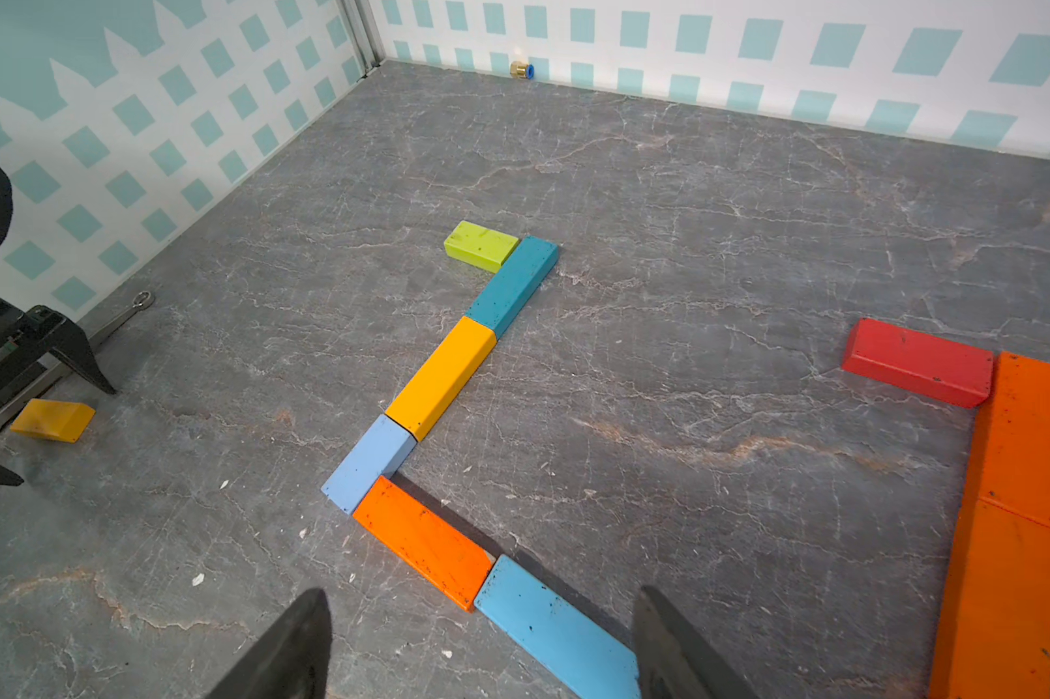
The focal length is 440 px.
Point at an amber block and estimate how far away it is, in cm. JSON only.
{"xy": [441, 376], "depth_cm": 30.6}
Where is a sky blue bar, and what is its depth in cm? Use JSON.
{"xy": [558, 639], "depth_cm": 21.4}
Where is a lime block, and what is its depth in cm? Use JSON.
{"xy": [480, 243], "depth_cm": 36.8}
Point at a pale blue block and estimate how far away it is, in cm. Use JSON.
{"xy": [367, 464], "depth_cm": 28.4}
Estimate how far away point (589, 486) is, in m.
0.26
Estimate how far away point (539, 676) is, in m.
0.22
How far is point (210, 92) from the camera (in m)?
0.55
